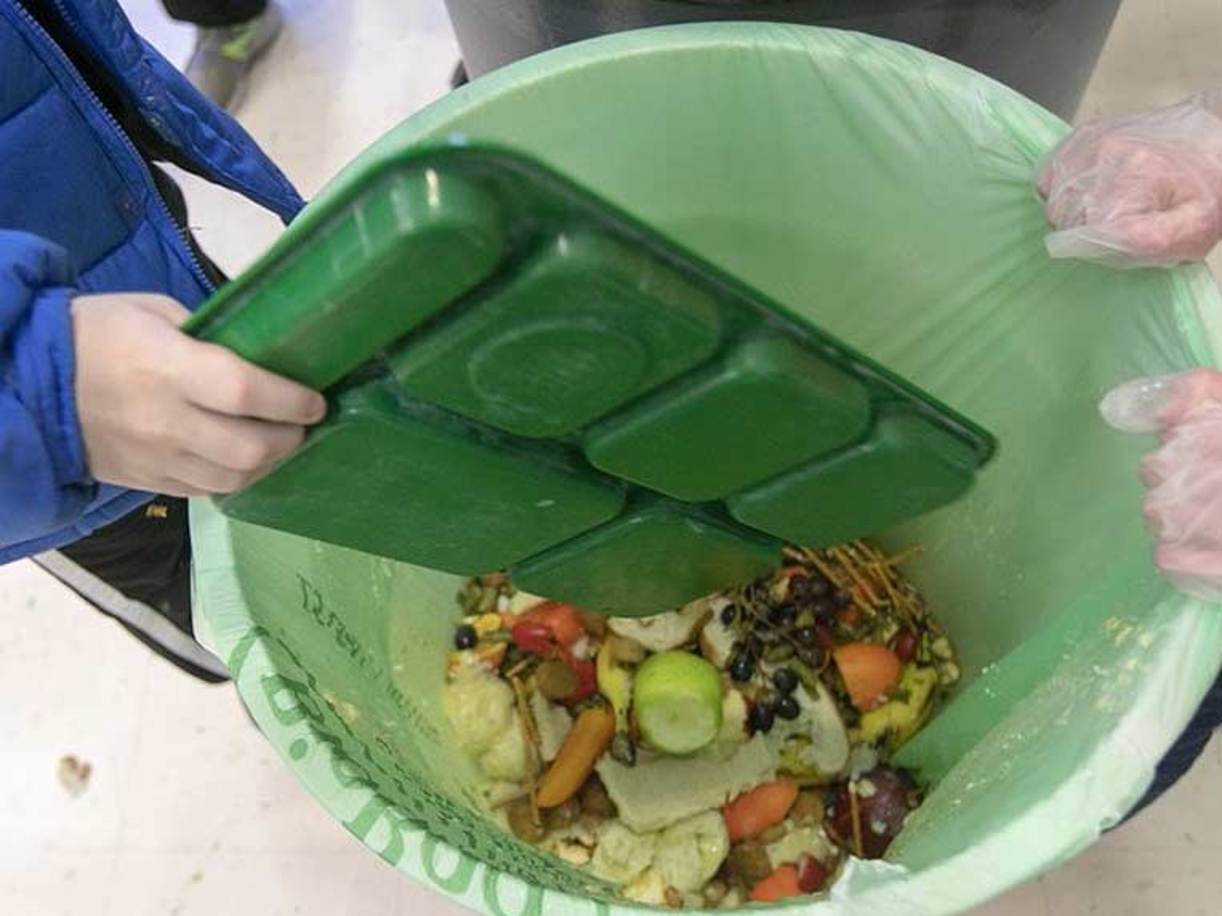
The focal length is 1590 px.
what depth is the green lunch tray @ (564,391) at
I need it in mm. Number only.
636
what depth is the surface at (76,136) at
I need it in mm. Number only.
732
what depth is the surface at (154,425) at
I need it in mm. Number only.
618
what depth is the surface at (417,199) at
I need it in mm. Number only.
551
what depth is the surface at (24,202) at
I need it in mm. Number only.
714
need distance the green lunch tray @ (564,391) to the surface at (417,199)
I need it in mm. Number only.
113
